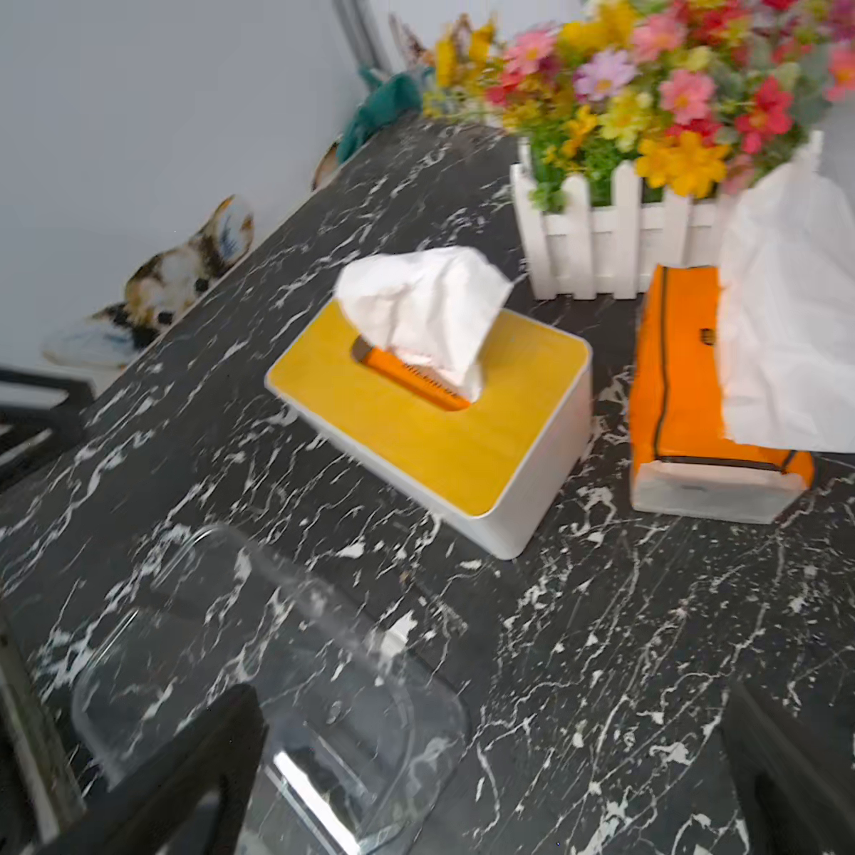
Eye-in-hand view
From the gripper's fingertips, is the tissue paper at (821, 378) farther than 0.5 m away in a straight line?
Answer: no
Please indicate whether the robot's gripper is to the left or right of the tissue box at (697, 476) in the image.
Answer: left
